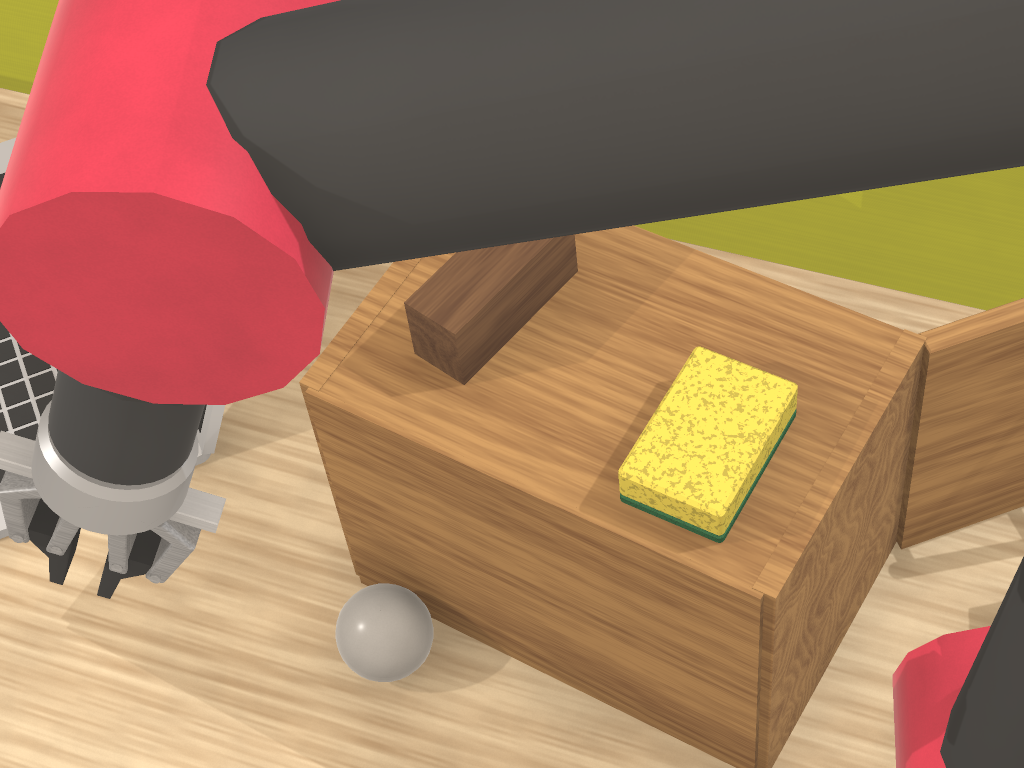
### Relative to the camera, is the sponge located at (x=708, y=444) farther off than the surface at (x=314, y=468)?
Nope.

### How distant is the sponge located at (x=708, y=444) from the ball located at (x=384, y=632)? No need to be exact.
25 centimeters.

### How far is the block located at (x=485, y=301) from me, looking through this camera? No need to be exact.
98 centimeters.

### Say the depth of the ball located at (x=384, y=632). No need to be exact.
109 centimeters.

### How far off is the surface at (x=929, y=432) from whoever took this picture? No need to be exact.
105 centimeters.

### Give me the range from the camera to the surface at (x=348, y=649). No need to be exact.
110 centimeters.

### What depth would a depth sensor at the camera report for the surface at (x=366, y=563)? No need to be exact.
114 centimeters.

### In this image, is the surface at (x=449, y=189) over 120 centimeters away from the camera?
Nope.

